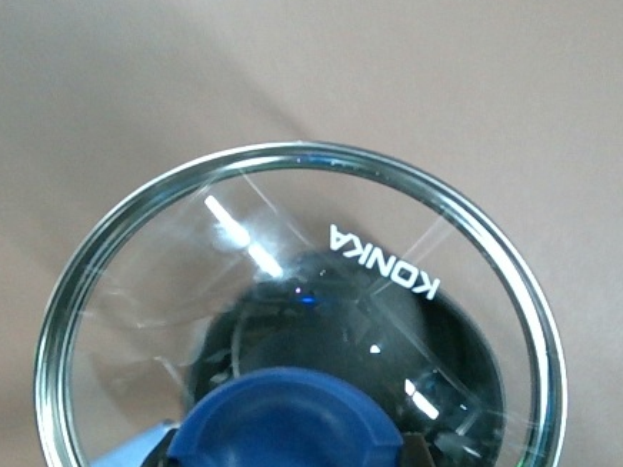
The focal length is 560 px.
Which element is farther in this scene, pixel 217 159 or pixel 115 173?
pixel 115 173

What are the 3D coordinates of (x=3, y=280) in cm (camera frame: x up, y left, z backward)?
(-3.2, 20.4, -37.1)

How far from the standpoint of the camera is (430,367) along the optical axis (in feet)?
0.662

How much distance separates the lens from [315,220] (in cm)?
35.1

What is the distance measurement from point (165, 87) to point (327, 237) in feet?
0.445

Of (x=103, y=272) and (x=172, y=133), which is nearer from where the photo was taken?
(x=103, y=272)

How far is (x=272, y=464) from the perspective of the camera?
0.441 ft

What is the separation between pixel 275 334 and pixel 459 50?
0.220 meters

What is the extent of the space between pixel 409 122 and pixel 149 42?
0.165m

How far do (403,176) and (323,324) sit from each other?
66 millimetres

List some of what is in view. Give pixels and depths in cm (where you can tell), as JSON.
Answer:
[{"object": "lid", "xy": [299, 360]}, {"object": "dark pot", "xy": [440, 352], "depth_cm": 20.3}]

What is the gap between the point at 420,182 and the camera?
6.72 inches

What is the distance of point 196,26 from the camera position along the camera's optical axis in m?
0.343

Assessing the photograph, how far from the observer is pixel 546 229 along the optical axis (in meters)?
0.345

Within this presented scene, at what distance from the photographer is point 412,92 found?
13.37 inches

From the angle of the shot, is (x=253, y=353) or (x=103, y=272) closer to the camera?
(x=103, y=272)

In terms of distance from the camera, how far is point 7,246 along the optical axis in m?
0.367

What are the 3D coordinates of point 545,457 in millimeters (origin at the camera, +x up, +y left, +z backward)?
(-74, -77, -174)
